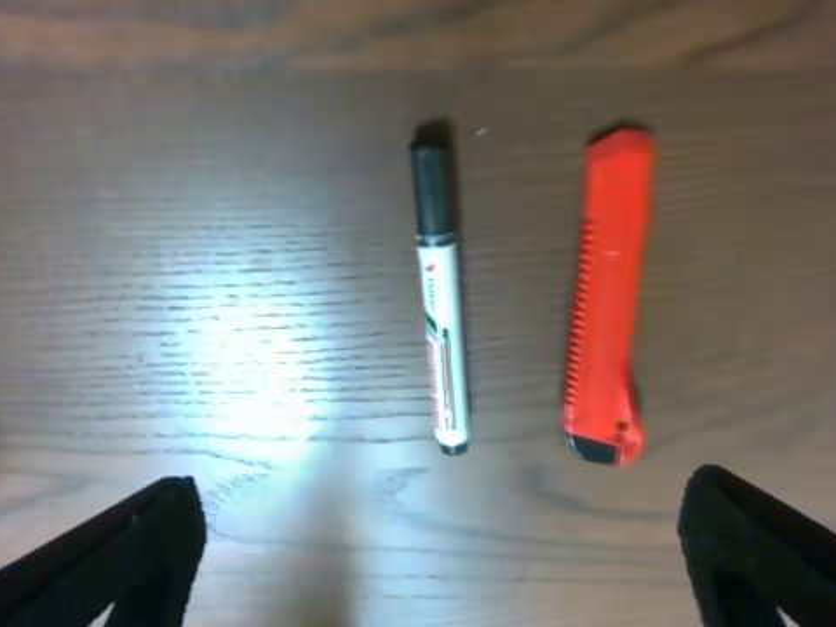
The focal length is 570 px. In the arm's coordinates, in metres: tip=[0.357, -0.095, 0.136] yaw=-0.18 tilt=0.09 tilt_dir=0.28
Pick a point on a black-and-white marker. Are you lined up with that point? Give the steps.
Black-and-white marker: pixel (438, 298)
Going straight down, the gripper lands at: (407, 258)
Error right in the picture ~ 0.012 m
Error up in the picture ~ -0.013 m
Picture right, in the arm's axes = (cos(yaw), sin(yaw)) = (cos(-0.18), sin(-0.18)) = (0.984, -0.179)
Picture up, in the arm's axes = (-sin(yaw), cos(yaw)) = (0.179, 0.984)
Move = error right * picture right + error up * picture up = 0.012 * (0.984, -0.179) + (-0.013) * (0.179, 0.984) = (0.009, -0.015) m
New position = tip + move = (0.357, -0.095) + (0.009, -0.015) = (0.366, -0.110) m
Length of the move = sqrt(0.009**2 + (-0.015)**2) = 0.017 m
Lined up (within 0.02 m)? 0.017 < 0.02, so yes
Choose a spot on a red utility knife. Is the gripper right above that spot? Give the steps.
Red utility knife: pixel (608, 298)
Going straight down, the gripper lands at: (407, 258)
Error right in the picture ~ 0.081 m
Error up in the picture ~ -0.015 m
Picture right, in the arm's axes = (cos(yaw), sin(yaw)) = (cos(-0.18), sin(-0.18)) = (0.984, -0.179)
Picture up, in the arm's axes = (-sin(yaw), cos(yaw)) = (0.179, 0.984)
Move = error right * picture right + error up * picture up = 0.081 * (0.984, -0.179) + (-0.015) * (0.179, 0.984) = (0.077, -0.029) m
New position = tip + move = (0.357, -0.095) + (0.077, -0.029) = (0.434, -0.124) m
Length of the move = sqrt(0.077**2 + (-0.029)**2) = 0.082 m
Lined up (within 0.02 m)? 0.082 >= 0.02, so no
